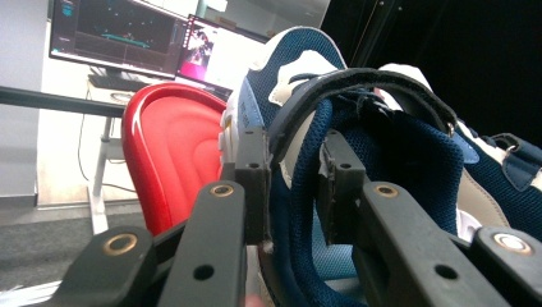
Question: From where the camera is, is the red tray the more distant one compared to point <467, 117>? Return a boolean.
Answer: false

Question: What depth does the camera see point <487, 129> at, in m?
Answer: Roughly 1.097 metres from the viewpoint.

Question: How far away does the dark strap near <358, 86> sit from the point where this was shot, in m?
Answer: 0.103 metres from the camera.

